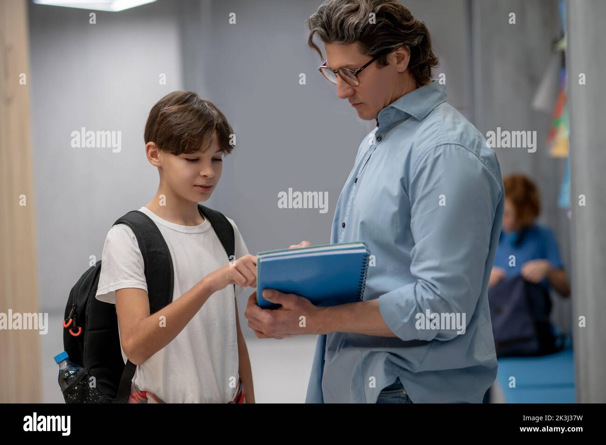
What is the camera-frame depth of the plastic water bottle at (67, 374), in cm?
176.3
